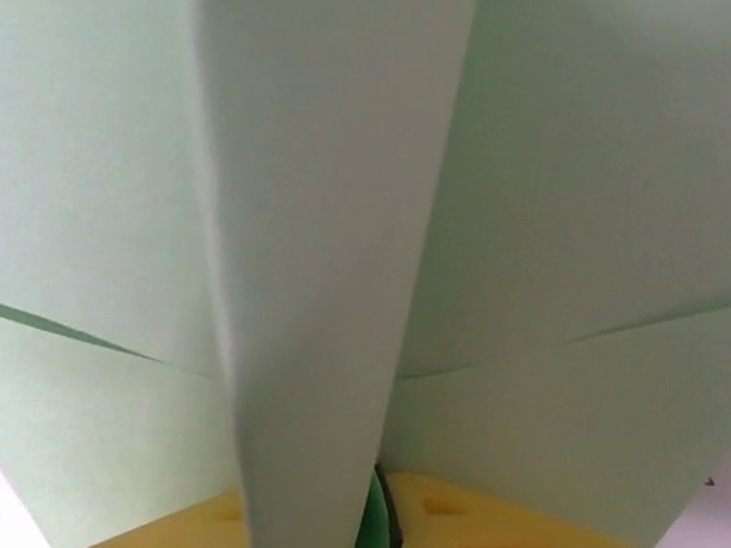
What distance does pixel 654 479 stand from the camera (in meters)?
0.091

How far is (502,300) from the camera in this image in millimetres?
87

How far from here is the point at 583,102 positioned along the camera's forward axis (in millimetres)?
79

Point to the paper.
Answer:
(328, 93)

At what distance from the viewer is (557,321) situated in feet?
0.284

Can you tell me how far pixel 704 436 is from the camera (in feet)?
0.291

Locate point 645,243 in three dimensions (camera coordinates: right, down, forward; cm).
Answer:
(3.4, -0.4, 8.3)

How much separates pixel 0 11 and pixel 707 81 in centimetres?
8.2

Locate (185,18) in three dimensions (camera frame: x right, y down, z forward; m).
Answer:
(-0.021, -0.029, 0.075)

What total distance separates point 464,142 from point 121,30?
0.140ft

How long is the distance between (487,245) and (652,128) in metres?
0.023

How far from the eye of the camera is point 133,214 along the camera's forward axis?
0.270 feet

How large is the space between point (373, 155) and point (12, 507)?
0.074m

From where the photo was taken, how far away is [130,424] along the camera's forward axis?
0.300 ft

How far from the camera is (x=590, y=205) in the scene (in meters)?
0.082
